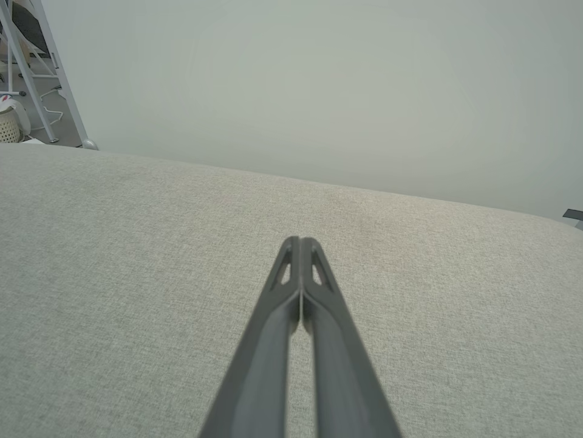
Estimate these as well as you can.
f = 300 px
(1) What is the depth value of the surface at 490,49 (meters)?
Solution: 0.417 meters, roughly.
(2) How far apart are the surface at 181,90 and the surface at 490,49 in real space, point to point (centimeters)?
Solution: That's roughly 52.9 centimeters.
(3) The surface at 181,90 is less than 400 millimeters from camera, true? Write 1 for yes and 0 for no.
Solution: 0
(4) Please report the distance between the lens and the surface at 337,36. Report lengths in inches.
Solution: That's 18.1 inches.
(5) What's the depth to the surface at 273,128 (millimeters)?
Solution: The depth is 582 millimeters.
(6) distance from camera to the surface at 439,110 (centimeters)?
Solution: I'd say 48.1 centimeters.
